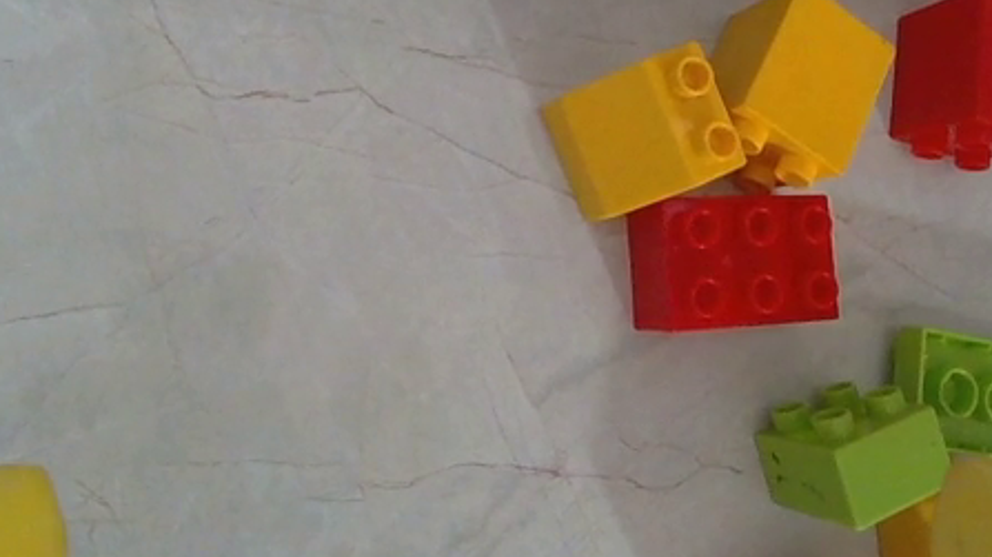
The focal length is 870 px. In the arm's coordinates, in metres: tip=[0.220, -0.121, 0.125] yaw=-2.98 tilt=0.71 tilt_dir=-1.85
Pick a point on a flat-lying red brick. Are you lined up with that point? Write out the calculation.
Flat-lying red brick: pixel (735, 258)
Going straight down, the gripper lands at: (325, 419)
Error right in the image ≈ 0.094 m
Error up in the image ≈ 0.035 m
Image right, in the arm's axes = (cos(yaw), sin(yaw)) = (cos(-2.98), sin(-2.98)) = (-0.987, -0.161)
Image up, in the arm's axes = (-sin(yaw), cos(yaw)) = (0.161, -0.987)
Move = error right · image right + error up · image up = 0.094 · (-0.987, -0.161) + 0.035 · (0.161, -0.987) = (-0.087, -0.050) m
Target = tip + move = (0.220, -0.121) + (-0.087, -0.050) = (0.133, -0.171) m
Distance to move = √((-0.087)² + (-0.050)²) = 0.100 m
Lined up (within 0.02 m)? 0.100 ≥ 0.02, so no
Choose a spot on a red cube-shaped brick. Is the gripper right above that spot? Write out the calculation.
Red cube-shaped brick: pixel (984, 67)
Going straight down, the gripper lands at: (325, 419)
Error right in the image ≈ 0.164 m
Error up in the image ≈ 0.086 m
Image right, in the arm's axes = (cos(yaw), sin(yaw)) = (cos(-2.98), sin(-2.98)) = (-0.987, -0.161)
Image up, in the arm's axes = (-sin(yaw), cos(yaw)) = (0.161, -0.987)
Move = error right · image right + error up · image up = 0.164 · (-0.987, -0.161) + 0.086 · (0.161, -0.987) = (-0.148, -0.111) m
Target = tip + move = (0.220, -0.121) + (-0.148, -0.111) = (0.072, -0.232) m
Distance to move = √((-0.148)² + (-0.111)²) = 0.185 m
Lined up (within 0.02 m)? 0.185 ≥ 0.02, so no
